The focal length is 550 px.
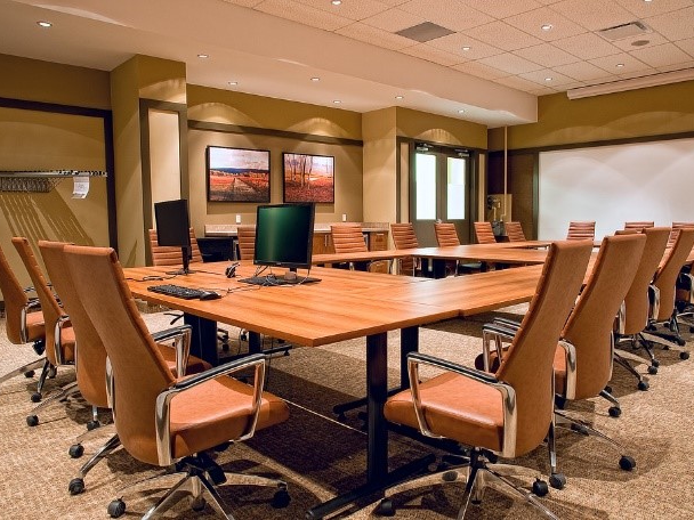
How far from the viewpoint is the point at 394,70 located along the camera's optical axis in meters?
7.93

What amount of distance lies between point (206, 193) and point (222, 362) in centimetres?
444

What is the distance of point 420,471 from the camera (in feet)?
7.88

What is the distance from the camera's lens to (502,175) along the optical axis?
11.6 metres

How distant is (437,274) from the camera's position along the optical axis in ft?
20.4

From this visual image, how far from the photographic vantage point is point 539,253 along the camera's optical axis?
5.93m

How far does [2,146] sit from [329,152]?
16.2 feet

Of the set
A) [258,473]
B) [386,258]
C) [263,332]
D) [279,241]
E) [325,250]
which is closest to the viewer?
[263,332]

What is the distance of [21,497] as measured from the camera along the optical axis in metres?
2.30

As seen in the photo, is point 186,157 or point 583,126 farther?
point 583,126

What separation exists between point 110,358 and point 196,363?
34.4 inches

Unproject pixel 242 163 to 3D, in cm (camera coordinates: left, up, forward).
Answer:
(159, 147, 841)

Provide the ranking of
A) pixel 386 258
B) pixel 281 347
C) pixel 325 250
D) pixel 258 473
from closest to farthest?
pixel 258 473 < pixel 281 347 < pixel 386 258 < pixel 325 250

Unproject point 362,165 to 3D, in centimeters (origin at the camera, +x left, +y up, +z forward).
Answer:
(-29, 174, 1020)

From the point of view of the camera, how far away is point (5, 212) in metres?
6.47

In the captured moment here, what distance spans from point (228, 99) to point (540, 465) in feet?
23.4

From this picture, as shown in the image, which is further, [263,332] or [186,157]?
[186,157]

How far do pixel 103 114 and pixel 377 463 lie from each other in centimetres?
635

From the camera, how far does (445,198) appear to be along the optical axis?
11.1m

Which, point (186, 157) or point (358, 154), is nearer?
point (186, 157)

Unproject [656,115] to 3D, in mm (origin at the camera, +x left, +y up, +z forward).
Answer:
(-5306, 2472, 9388)

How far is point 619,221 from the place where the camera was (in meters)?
10.1

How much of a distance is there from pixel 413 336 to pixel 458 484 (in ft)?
2.44
